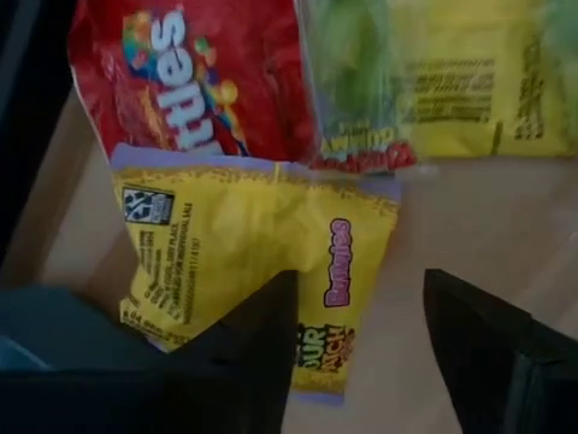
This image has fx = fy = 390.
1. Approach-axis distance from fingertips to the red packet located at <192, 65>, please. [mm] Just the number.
15
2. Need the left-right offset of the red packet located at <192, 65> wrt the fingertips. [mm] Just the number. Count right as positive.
-45
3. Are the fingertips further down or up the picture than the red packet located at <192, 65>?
down
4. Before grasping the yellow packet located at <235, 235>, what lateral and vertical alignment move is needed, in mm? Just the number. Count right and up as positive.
(-32, +17)
